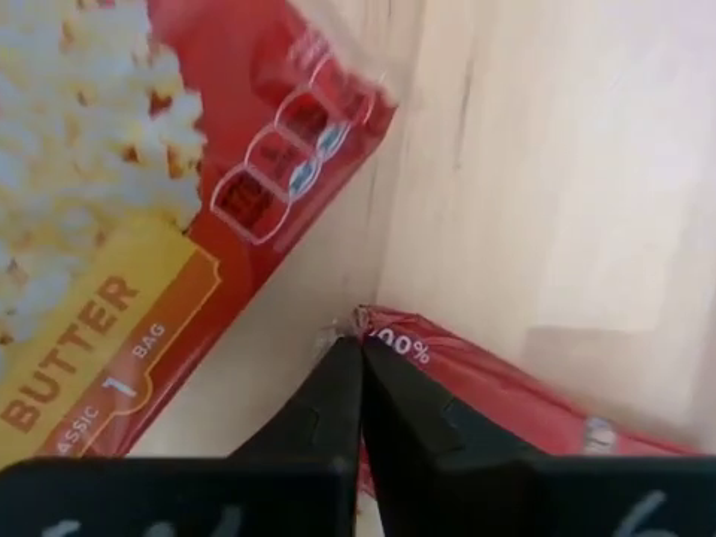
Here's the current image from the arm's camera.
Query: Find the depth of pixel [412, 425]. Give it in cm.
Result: 6.6
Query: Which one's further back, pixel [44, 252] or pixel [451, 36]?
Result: pixel [451, 36]
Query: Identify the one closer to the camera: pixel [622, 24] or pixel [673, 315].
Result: pixel [622, 24]
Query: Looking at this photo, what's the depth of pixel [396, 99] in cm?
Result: 11.0
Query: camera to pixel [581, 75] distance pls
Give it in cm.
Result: 12.5
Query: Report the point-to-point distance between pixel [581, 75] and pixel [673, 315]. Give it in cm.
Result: 8.0
